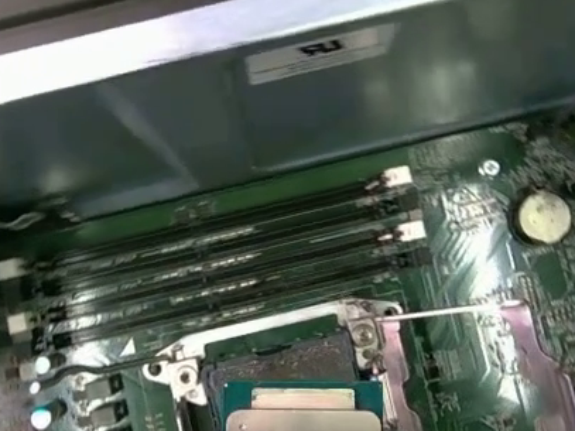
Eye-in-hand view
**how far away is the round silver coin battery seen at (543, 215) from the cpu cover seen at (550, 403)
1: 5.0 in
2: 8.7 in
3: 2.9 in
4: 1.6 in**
3: 2.9 in

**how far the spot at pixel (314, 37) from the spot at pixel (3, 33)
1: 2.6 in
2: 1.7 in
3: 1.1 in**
2: 1.7 in

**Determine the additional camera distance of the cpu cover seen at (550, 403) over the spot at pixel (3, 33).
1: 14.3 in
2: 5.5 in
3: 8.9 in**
2: 5.5 in

